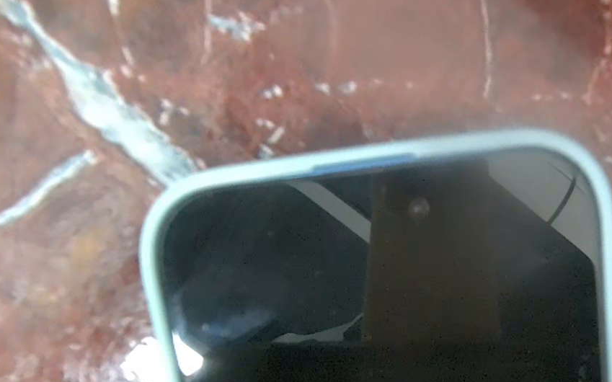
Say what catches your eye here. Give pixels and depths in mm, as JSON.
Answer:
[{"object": "phone", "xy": [386, 375], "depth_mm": 84}]

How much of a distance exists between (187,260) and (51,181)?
0.087 ft

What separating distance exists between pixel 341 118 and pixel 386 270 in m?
0.03

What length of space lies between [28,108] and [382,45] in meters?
0.06

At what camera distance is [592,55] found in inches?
2.99

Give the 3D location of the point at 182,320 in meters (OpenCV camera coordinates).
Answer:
(-0.022, 0.023, 0.094)

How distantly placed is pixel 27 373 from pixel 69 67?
0.176ft

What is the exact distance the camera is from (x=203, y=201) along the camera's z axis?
9.2 cm

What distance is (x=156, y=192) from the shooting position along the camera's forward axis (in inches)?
3.72

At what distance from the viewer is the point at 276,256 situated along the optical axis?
0.09m

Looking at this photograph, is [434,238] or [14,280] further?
[14,280]

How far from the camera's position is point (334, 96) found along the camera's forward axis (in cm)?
8.6

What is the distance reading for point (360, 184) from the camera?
0.09 meters

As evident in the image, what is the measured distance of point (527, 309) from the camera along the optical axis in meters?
0.08

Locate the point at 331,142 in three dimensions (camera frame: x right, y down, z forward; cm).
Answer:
(0.5, -0.7, 8.7)

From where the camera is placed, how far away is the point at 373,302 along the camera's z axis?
8.4 centimetres
